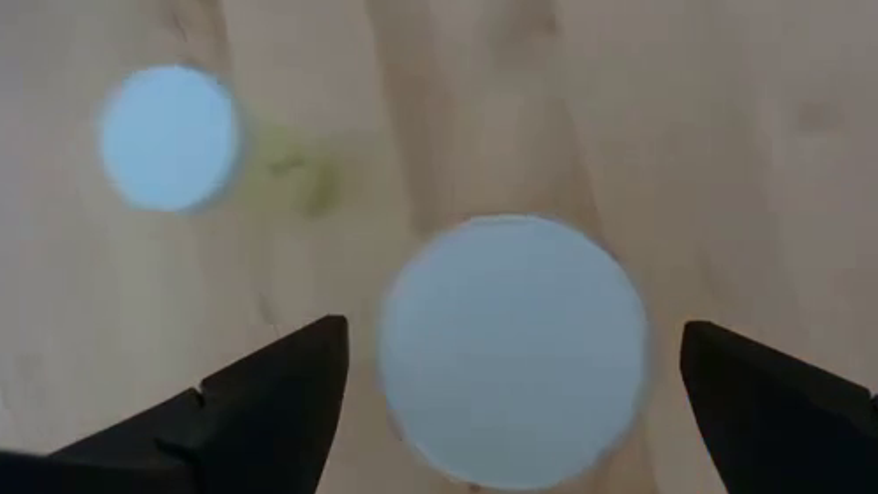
### What lateral offset do the fingertips have to make up to be aligned with the white cap located at (515, 350) in mm? Positive means right.
-3

### Estimate the camera's range to the white cap located at (515, 350). Report lengths in mm.
99

